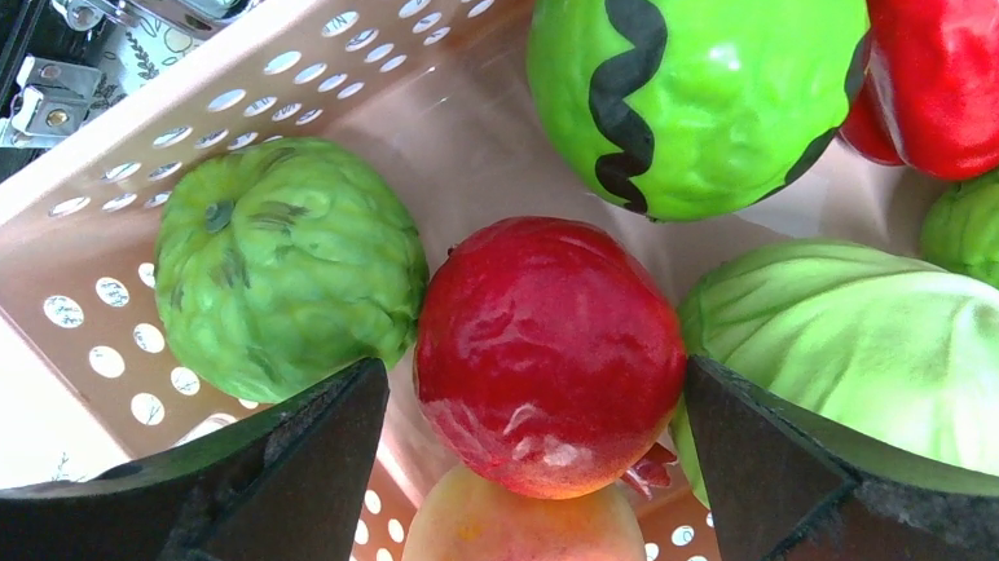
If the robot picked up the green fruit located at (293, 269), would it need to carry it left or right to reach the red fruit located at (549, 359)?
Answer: right
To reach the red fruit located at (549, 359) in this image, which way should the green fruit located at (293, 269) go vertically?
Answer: down
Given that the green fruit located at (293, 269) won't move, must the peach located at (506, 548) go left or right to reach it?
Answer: left
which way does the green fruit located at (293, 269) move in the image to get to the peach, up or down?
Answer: down
